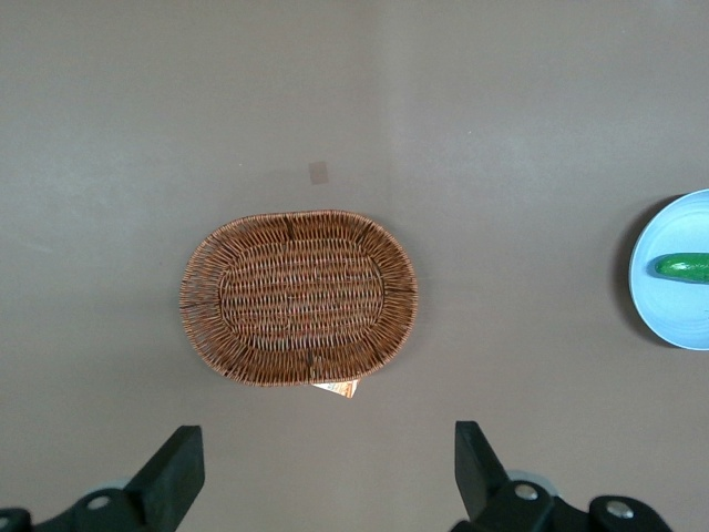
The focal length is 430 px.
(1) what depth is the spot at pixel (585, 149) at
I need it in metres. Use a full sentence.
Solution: From where the picture was taken, the spot at pixel (585, 149) is about 0.567 metres away.
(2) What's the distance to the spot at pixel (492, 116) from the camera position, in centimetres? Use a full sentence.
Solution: From the lens, the spot at pixel (492, 116) is about 55.8 centimetres away.
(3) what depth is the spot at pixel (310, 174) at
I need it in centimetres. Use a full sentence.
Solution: From the viewpoint of this photo, the spot at pixel (310, 174) is 56.3 centimetres away.
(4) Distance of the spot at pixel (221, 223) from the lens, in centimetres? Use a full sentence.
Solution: The distance from the camera to the spot at pixel (221, 223) is 57.0 centimetres.
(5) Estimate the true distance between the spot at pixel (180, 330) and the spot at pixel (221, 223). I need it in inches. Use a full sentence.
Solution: The segment joining the spot at pixel (180, 330) and the spot at pixel (221, 223) has a length of 6.2 inches.
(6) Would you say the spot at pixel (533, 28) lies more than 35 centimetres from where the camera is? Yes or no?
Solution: Yes.
